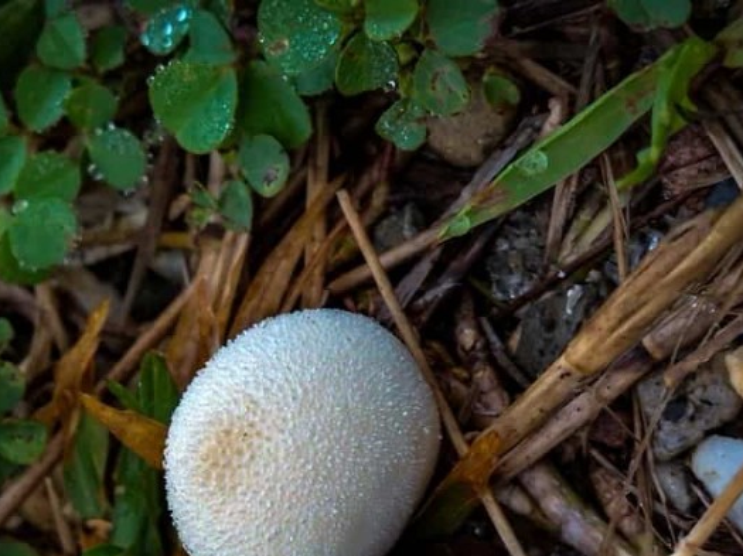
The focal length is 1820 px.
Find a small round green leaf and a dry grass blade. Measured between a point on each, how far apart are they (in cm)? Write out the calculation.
Small round green leaf: at (196, 103), depth: about 20.3 cm
Dry grass blade: at (432, 381), depth: about 20.0 cm
Gap in the image plane: about 4.0 cm
Depth gap = 20.3 - 20.0 = 0.3 cm
Total distance = sqrt(gap in the image plane^2 + depth gap^2) = sqrt(4.0^2 + 0.3^2) = 4.0 cm
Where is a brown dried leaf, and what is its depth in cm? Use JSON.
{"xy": [74, 369], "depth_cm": 21.4}
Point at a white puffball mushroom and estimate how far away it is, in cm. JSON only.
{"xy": [300, 457], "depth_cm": 18.5}
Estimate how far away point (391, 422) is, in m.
0.189
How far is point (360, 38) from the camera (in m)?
0.195
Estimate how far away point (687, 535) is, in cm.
18.5
